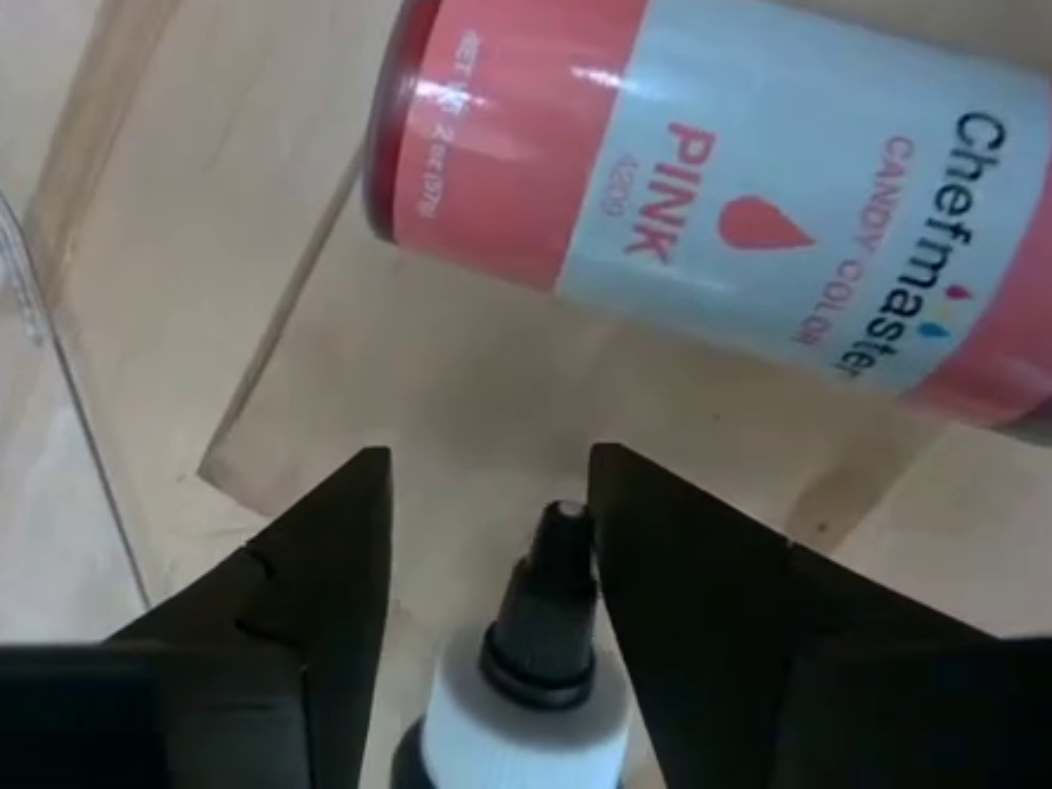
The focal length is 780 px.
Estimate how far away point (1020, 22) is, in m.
0.09
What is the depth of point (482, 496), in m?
0.12
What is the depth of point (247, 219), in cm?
11.7
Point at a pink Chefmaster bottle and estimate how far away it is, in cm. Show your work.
Pixel: (794, 197)
Edges: (758, 353), (842, 22)
Span in the image = √((842 − 758)² + (353 − 22)²) = 341 px
Actual span ≈ 3.3 cm
Distance from the camera = focal length × actual span ÷ span in the image = 780 × 3.3 ÷ 341 = 7.5 cm
